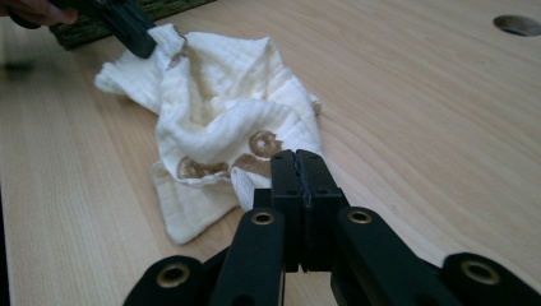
Comparing the surface at 269,119 with the surface at 509,96, the nearer to the camera is the surface at 269,119.
The surface at 364,227 lies at roughly 6.6 centimetres from the camera.
The nearer to the camera, of the surface at 209,93 and the surface at 166,119, is the surface at 166,119.
The distance between the lens and the surface at 382,162 is 20.6 centimetres.
The camera depth at the surface at 181,47 is 20.5 centimetres.
